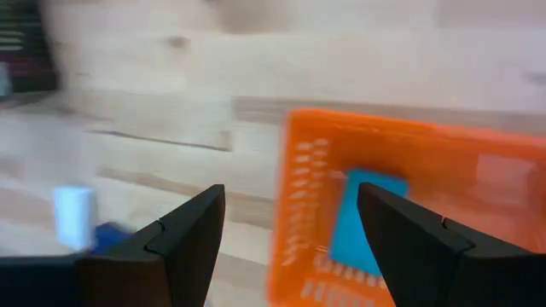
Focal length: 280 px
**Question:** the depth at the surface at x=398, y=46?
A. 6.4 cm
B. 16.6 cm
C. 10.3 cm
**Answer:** B

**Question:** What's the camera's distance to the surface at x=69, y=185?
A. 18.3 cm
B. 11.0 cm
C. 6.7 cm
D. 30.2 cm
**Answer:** D

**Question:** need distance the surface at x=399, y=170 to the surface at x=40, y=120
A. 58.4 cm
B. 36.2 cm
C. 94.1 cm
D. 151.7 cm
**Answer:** B

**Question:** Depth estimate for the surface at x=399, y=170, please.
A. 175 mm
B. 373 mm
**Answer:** A

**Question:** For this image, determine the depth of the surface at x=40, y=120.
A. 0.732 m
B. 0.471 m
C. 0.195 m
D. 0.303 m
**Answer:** D

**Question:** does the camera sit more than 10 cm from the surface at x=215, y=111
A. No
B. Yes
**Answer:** B

